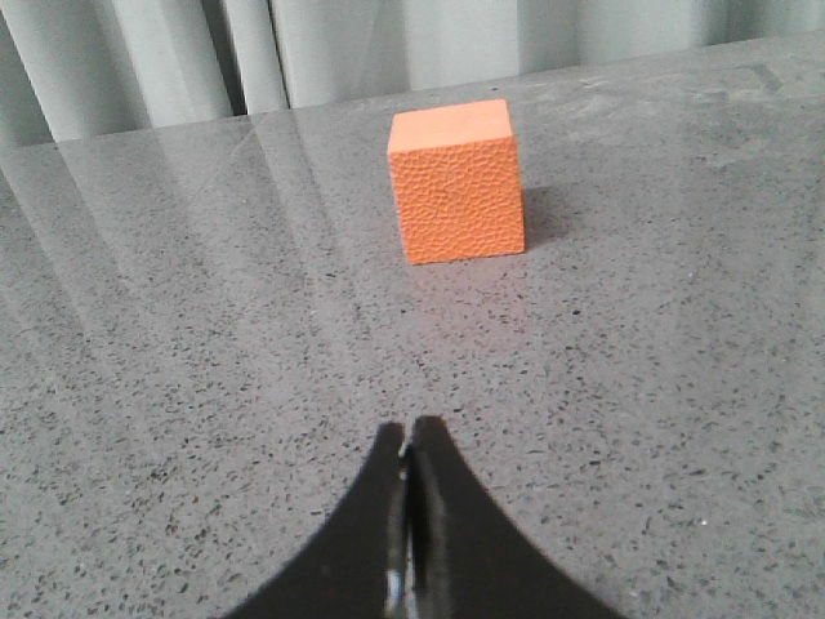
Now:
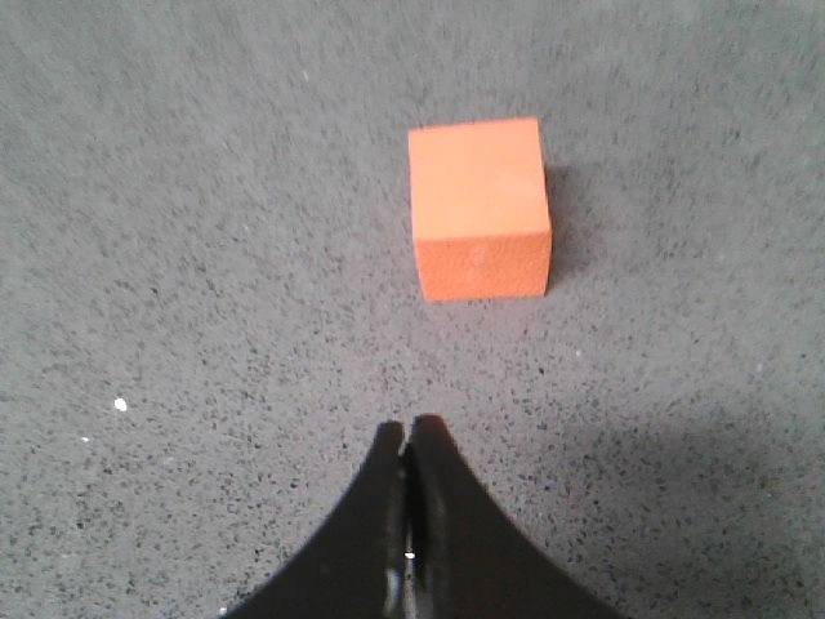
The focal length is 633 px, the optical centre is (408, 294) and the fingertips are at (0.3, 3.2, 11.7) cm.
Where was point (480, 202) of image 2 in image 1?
[450, 132]
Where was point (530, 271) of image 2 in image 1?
[504, 212]
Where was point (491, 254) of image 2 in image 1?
[463, 178]
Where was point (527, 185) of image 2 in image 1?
[493, 121]
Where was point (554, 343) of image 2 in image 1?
[534, 279]
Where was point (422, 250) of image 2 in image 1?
[395, 171]
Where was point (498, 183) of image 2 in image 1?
[467, 124]
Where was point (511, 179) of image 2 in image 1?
[479, 121]
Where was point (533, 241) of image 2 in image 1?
[499, 156]
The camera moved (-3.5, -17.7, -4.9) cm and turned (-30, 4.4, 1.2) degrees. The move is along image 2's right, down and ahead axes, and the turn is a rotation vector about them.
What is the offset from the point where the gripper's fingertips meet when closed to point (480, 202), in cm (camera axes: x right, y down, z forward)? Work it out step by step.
Match in image 1: (450, 132)
Lens distortion: small
Corrected for the turn = (450, 132) rotated by (30, -4.4, -1.2) degrees = (397, -325)
Shift in y = -325 - 202 = -527 px
Pixels from centre = -325 - 294 = -619 px
Depth = (focal length * move down - pixels from centre * move ahead) / shift = (633 * (-17.7) - (-619) * (-4.9)) / (-527) = (-11204.1 - 3033.1) / (-527) = -14237.2 / (-527) = 27.0 cm
Right of the camera = (x - centre x) * depth / focal length = (480 - 408) * 27.0 / 633 = 3.1 cm
Down from the camera = (y - centre y) * depth / focal length = (202 - 294) * 27.0 / 633 = -3.9 cm
Offset = (right, down, depth) - fingertips = (3.1, -3.9, 27.0) - (0.3, 3.2, 11.7) = (2.8, -7.1, 15.3) cm
Is that point where the fingertips would close? no
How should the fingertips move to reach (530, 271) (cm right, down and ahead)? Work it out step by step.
Match in image 1: (504, 212)
Lens distortion: small
Corrected for the turn = (504, 212) rotated by (30, -4.4, -1.2) degrees = (465, -189)
Shift in y = -189 - 271 = -460 px
Pixels from centre = -189 - 294 = -483 px
Depth = (focal length * move down - pixels from centre * move ahead) / shift = (633 * (-17.7) - (-483) * (-4.9)) / (-460) = (-11204.1 - 2366.7) / (-460) = -13570.8 / (-460) = 29.5 cm
Right of the camera = (x - centre x) * depth / focal length = (530 - 408) * 29.5 / 633 = 5.7 cm
Down from the camera = (y - centre y) * depth / focal length = (271 - 294) * 29.5 / 633 = -1.1 cm
Offset = (right, down, depth) - fingertips = (5.7, -1.1, 29.5) - (0.3, 3.2, 11.7) = (5.4, -4.3, 17.8) cm
Is that point where the fingertips would close? no
